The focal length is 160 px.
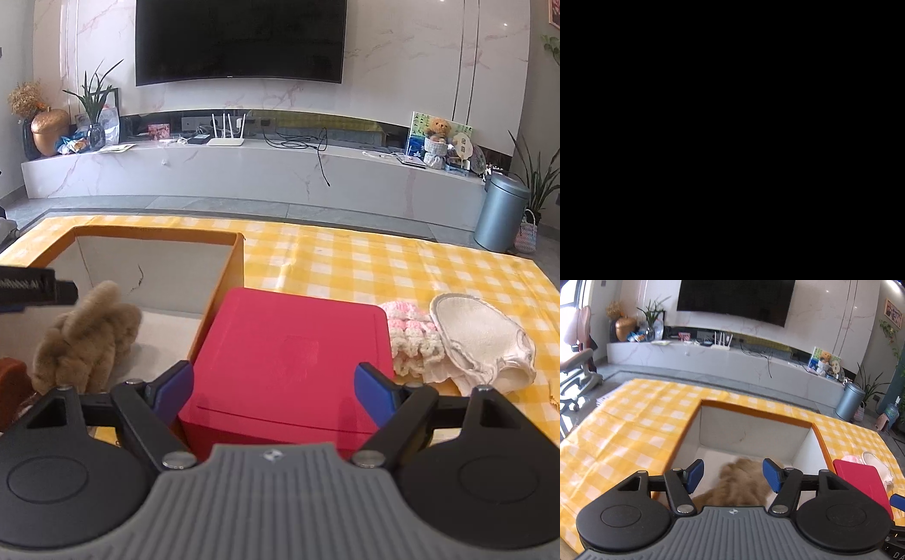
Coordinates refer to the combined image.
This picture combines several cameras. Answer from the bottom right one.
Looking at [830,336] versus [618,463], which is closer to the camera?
[618,463]

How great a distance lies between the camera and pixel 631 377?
1.322m

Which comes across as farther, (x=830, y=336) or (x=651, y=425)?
(x=830, y=336)

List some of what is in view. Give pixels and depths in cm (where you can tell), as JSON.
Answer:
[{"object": "open box", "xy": [755, 413], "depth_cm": 26.1}, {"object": "brown plush toy", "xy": [743, 482]}]

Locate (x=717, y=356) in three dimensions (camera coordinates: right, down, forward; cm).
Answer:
(-15.2, -66.4, 145.9)

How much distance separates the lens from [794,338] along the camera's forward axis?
1.456 m

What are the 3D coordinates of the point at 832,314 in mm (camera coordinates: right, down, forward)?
(1071, -1195, 1186)

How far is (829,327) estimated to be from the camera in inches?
50.60

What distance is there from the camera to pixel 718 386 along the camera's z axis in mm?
1431

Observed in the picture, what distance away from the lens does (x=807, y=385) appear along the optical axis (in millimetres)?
1505

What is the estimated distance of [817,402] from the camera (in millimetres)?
1596

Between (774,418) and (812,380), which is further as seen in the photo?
(812,380)

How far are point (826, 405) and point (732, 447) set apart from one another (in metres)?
1.686

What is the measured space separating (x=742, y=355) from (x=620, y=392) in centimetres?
123.6

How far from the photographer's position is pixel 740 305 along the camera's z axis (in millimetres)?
1250

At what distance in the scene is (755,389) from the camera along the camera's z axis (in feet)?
4.976

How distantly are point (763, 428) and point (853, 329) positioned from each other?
197.0 centimetres

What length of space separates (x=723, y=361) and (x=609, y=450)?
1412 millimetres
